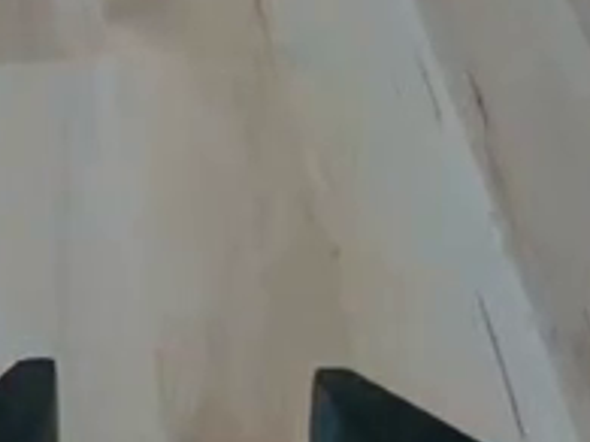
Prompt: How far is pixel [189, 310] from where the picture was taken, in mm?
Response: 232 mm

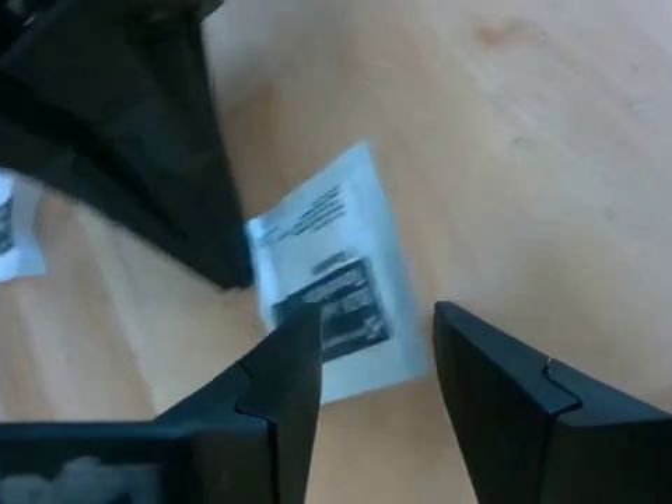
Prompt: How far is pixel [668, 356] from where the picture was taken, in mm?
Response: 91 mm

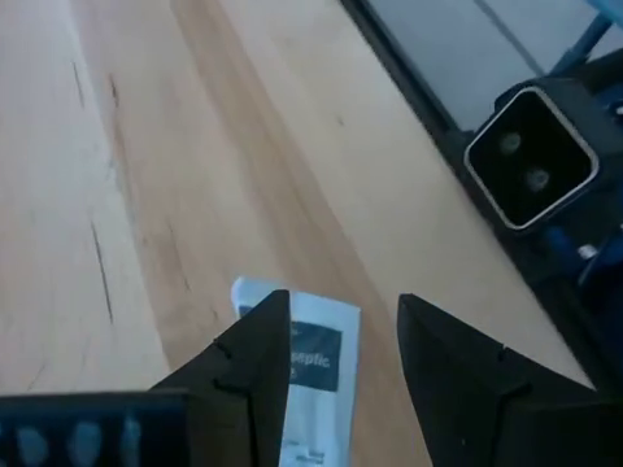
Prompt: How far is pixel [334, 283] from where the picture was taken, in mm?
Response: 151 mm

